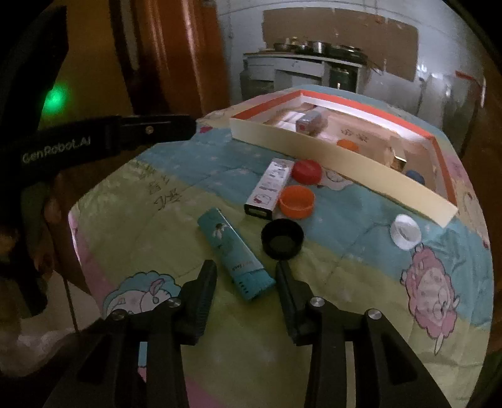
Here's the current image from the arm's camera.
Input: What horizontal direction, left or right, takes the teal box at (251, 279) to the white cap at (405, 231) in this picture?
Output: Right.
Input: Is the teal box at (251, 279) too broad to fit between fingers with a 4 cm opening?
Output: Nope.
